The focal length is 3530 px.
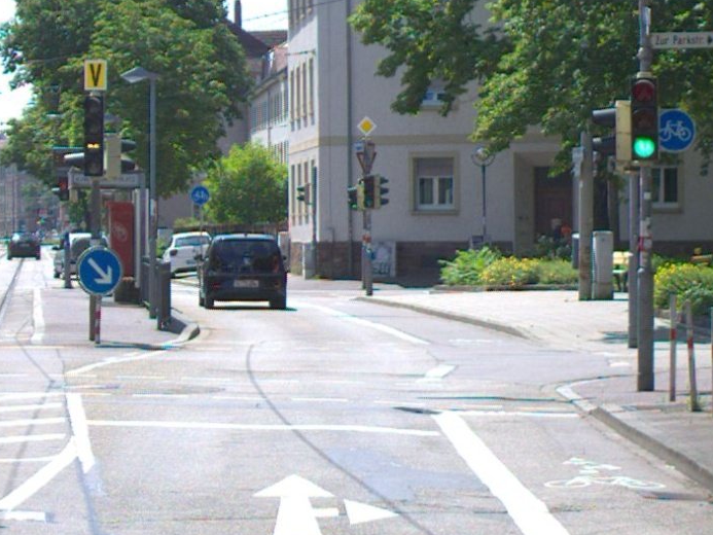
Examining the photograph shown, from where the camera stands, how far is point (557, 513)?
20.4 metres

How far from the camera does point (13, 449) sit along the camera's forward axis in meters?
24.2

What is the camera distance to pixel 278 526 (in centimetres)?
1894

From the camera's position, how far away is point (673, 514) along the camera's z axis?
20.5 meters

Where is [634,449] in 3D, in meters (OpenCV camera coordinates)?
(2.06, 1.34, 26.32)

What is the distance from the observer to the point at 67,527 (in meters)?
18.3

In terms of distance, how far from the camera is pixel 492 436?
2757 cm

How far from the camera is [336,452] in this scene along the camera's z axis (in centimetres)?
2496

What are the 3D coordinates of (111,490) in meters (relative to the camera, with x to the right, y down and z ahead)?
(-1.44, 1.31, 20.77)

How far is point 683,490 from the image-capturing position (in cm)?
2239

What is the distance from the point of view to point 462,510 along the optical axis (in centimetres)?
2021
